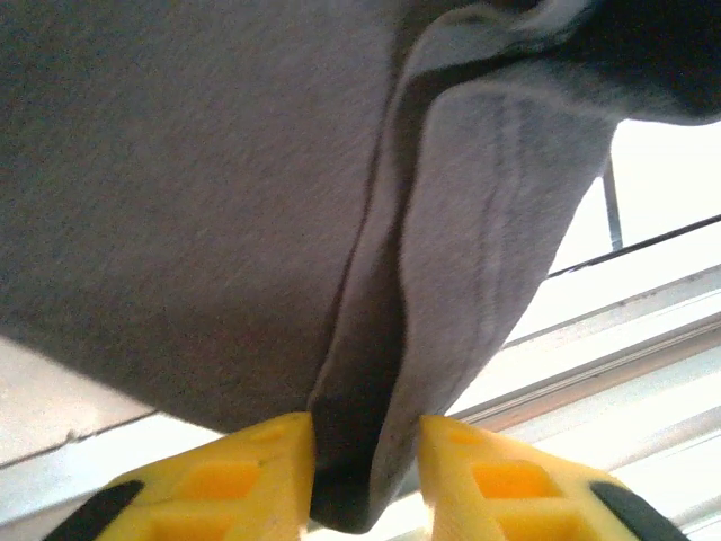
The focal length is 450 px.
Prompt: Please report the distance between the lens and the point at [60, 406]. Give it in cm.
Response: Close to 8.8 cm.

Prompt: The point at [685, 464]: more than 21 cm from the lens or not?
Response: No

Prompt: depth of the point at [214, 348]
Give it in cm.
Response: That's 9.0 cm.

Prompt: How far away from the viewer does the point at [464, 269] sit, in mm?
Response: 87 mm.

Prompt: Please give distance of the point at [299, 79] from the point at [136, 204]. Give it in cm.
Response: Just about 3.8 cm.

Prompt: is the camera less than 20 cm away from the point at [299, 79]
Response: Yes

